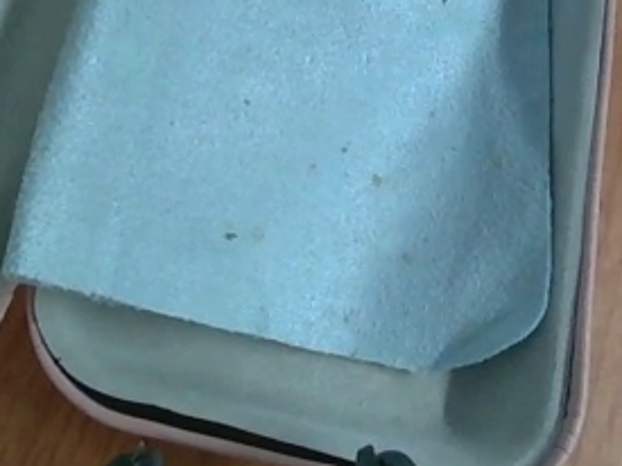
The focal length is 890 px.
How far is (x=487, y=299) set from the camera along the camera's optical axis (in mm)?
122

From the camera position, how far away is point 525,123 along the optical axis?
0.131 metres

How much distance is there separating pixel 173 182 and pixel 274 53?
24 mm

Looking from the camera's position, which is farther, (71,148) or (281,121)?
(281,121)

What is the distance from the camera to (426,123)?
12.6 cm

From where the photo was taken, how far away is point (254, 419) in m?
0.111

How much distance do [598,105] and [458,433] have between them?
0.052 m

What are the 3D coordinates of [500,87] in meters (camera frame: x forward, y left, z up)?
(0.132, -0.028, 0.022)

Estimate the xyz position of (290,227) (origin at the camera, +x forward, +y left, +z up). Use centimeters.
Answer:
(11.4, 0.3, 0.1)

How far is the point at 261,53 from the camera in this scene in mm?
114

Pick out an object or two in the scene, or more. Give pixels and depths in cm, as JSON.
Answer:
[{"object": "light blue cloth", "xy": [301, 68], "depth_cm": 11.8}]

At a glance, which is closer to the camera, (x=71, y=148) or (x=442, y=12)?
(x=71, y=148)

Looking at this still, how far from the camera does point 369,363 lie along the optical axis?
118 mm

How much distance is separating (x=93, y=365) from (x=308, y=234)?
0.104 ft

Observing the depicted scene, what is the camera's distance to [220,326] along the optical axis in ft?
0.357

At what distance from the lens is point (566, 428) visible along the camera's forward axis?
0.112 metres
